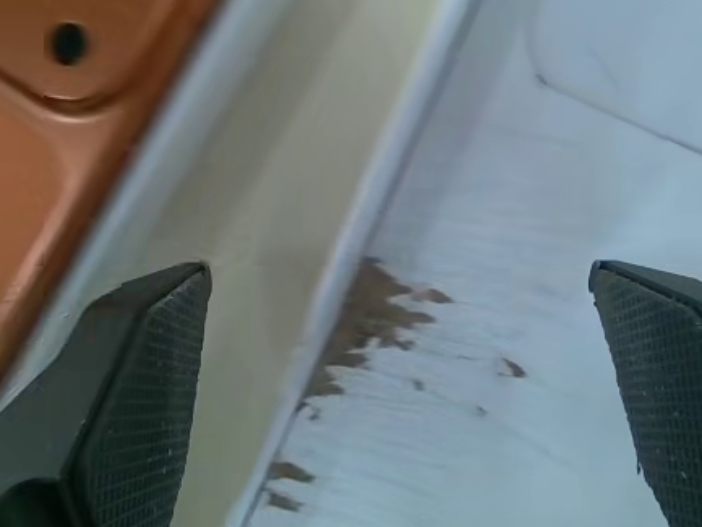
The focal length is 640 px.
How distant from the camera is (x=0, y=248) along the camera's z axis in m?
0.10

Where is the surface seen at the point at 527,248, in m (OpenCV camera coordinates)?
(0.034, -0.003, 0.123)

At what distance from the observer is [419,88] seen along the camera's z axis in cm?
11.8

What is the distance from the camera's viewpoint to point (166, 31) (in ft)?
0.32

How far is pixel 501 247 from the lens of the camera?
0.403 ft

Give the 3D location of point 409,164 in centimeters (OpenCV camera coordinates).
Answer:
(1.1, -1.9, 12.2)

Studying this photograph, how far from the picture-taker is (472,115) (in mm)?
119

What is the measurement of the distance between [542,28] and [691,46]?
0.095 feet

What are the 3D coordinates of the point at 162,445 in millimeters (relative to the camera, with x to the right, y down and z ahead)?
(-23, 22, 78)

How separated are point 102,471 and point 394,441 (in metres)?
0.07

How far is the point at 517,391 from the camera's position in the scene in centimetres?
12.4

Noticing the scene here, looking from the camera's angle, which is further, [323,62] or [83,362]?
[323,62]

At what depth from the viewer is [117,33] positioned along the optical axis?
95mm

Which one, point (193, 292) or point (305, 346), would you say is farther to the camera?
point (305, 346)

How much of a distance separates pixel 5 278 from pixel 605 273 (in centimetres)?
9.3

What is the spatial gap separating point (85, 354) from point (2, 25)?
0.06 meters

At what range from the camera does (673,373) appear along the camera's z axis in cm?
8.0

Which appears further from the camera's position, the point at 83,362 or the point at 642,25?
the point at 642,25

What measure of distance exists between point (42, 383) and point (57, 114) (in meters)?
0.05

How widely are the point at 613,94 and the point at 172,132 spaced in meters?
0.08

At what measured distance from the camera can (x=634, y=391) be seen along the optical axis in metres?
0.09
